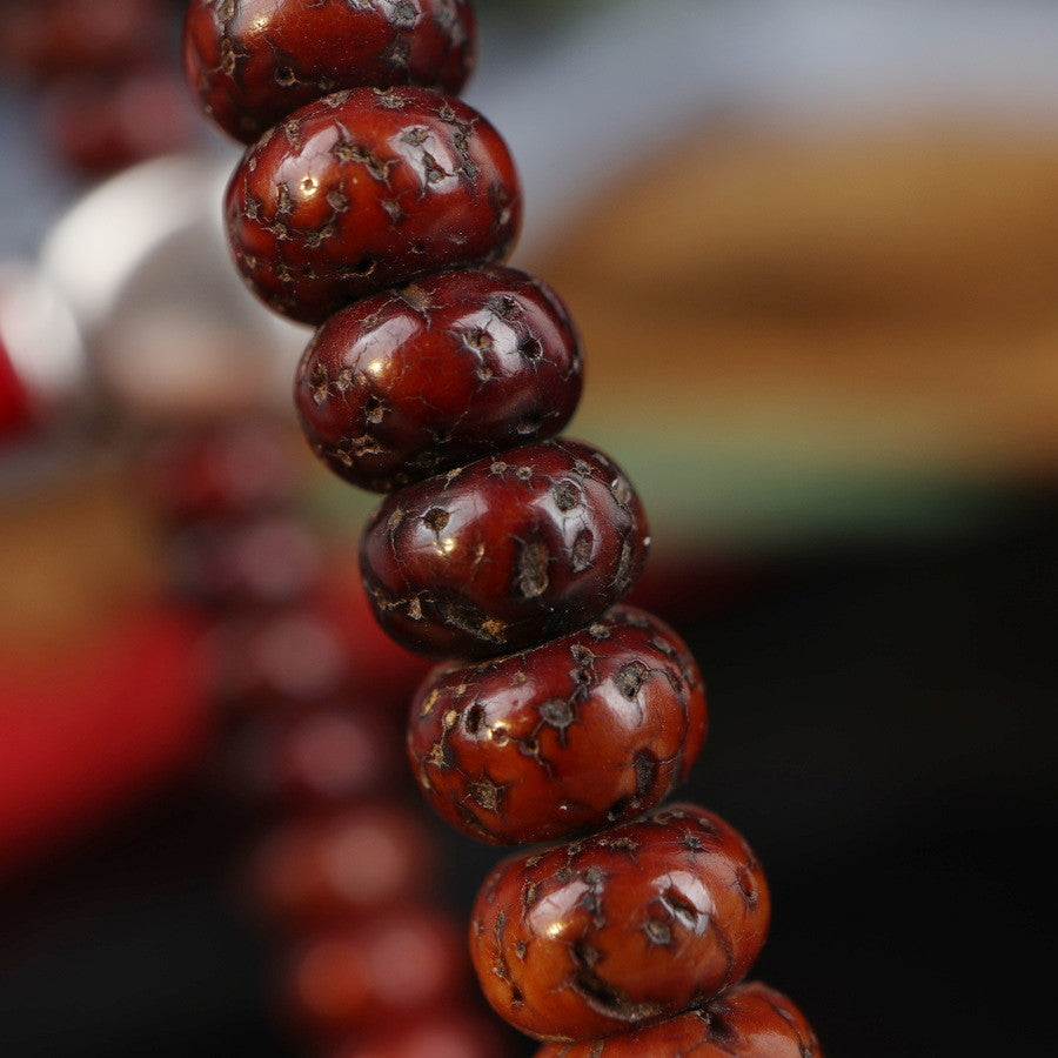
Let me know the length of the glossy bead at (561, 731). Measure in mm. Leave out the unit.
10
